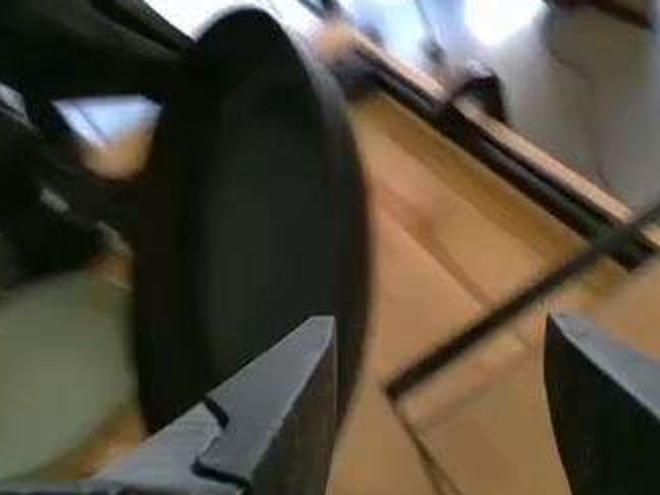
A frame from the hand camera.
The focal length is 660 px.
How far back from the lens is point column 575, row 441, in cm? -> Approx. 8.7 centimetres
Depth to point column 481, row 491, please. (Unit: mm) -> Approx. 240 millimetres
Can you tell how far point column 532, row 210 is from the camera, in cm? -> Approx. 52.3 centimetres
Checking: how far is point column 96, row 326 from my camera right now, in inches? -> Approx. 22.7 inches
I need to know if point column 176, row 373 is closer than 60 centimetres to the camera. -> Yes
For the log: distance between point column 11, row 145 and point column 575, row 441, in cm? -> Approx. 58.7 centimetres
